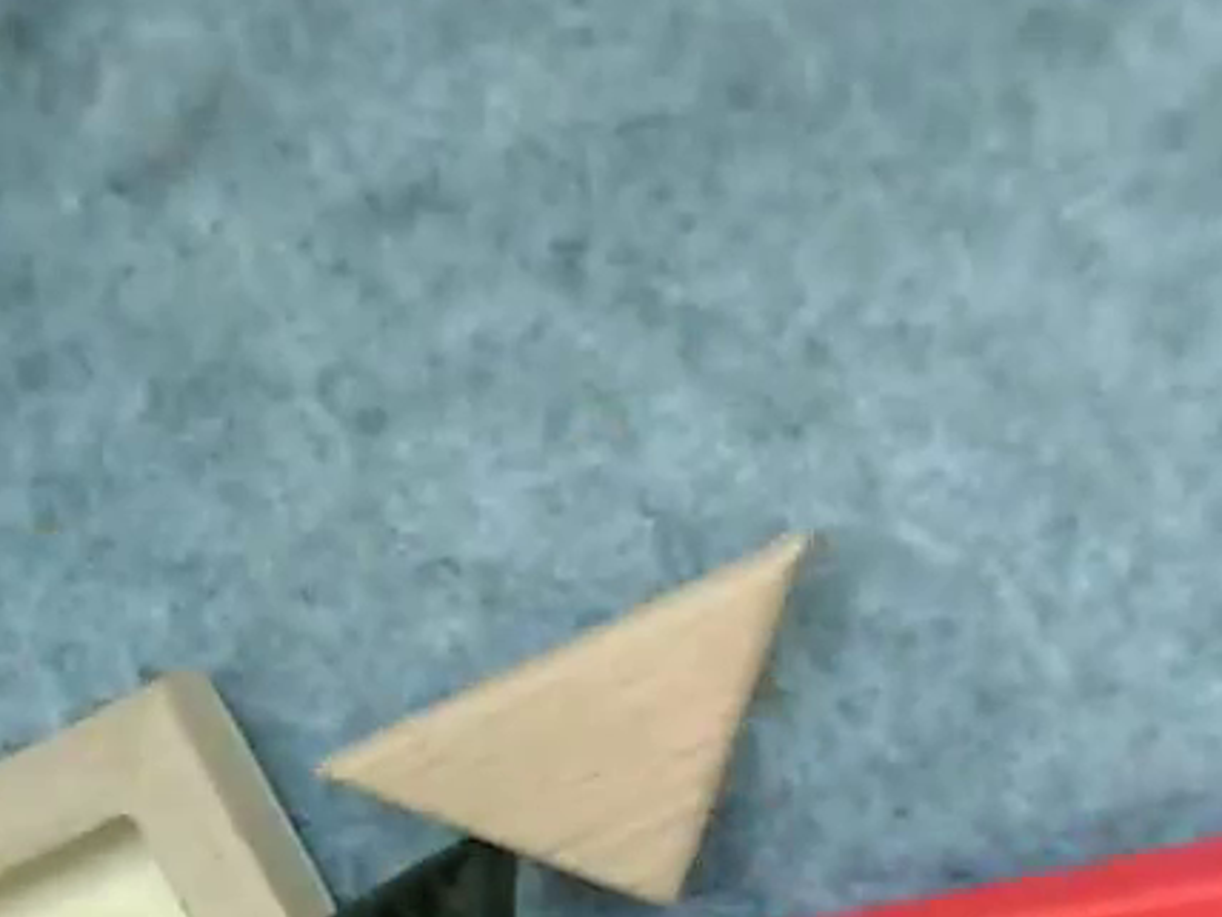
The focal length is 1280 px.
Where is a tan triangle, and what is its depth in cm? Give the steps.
Position in the image: (581, 758)
Endpoints: (559, 648), (677, 893)
Size in the image = sqrt((677 - 559)^2 + (893 - 648)^2) = 272 px
True size ≈ 2.3 cm
Distance from the camera = focal length * true size / size in the image = 1280 * 2.3 / 272 = 10.8 cm
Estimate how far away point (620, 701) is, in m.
0.106
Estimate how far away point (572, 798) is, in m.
0.109
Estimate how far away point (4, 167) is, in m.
0.118
